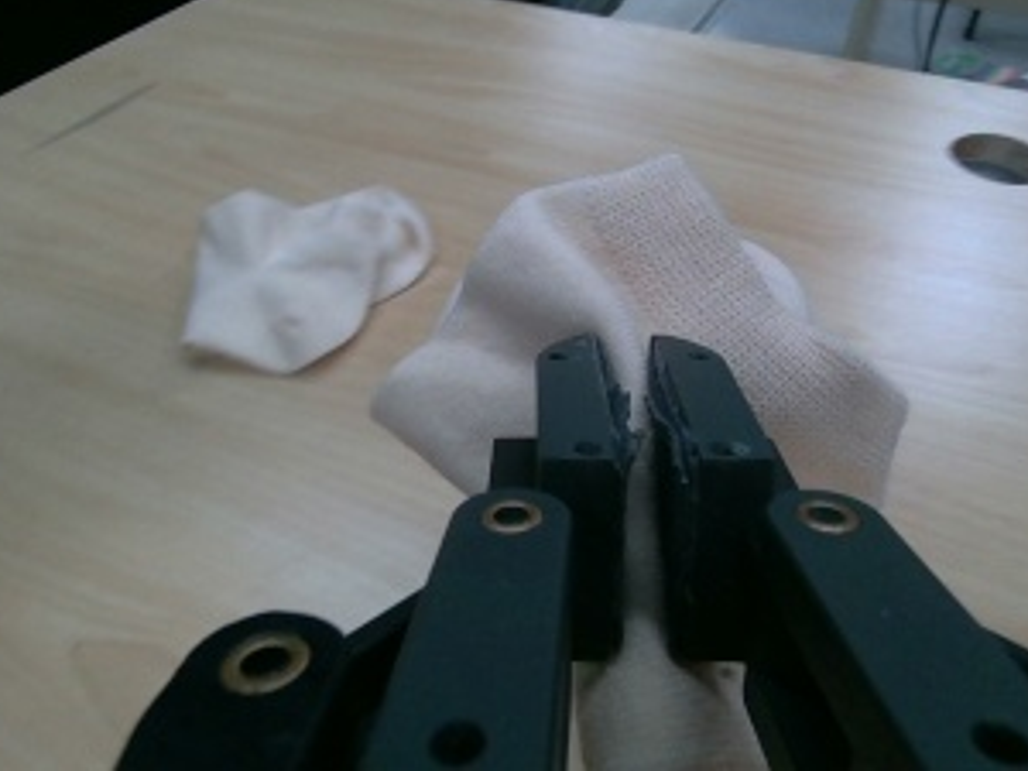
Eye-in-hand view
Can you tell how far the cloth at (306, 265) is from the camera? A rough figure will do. 32 centimetres
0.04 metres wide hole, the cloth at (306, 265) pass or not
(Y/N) N
